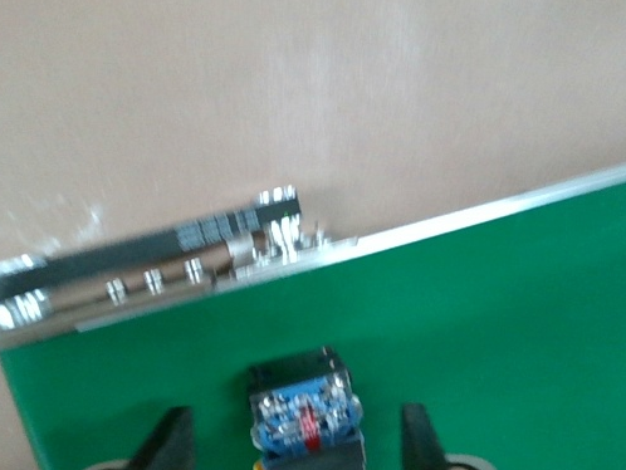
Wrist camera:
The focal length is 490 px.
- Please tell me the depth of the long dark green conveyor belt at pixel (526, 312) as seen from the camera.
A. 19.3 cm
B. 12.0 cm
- A.
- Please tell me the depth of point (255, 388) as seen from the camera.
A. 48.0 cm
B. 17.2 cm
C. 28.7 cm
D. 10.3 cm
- B.
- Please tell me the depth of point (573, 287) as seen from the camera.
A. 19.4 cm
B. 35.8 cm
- A.
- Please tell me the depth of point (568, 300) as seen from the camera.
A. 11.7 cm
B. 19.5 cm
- B.
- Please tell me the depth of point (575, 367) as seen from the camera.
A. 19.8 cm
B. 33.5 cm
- A.
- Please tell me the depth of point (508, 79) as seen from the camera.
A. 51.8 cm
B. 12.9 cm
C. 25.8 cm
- C.
